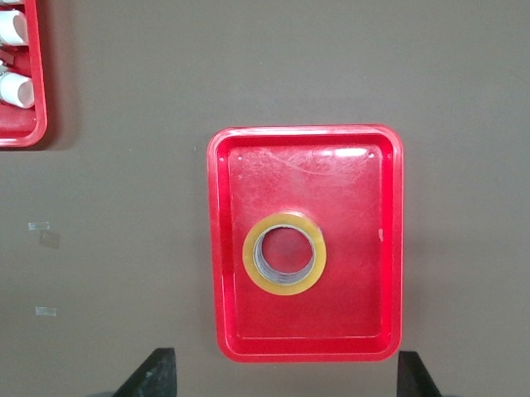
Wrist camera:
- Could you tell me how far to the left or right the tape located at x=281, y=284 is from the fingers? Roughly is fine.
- 3 centimeters to the left, approximately.
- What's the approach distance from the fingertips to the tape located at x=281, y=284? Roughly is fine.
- About 34 centimeters, forward only.
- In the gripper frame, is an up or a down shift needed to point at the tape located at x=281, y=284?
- Move down.
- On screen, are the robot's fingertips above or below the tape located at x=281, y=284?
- The robot's fingertips appear below the tape located at x=281, y=284 in the photo.
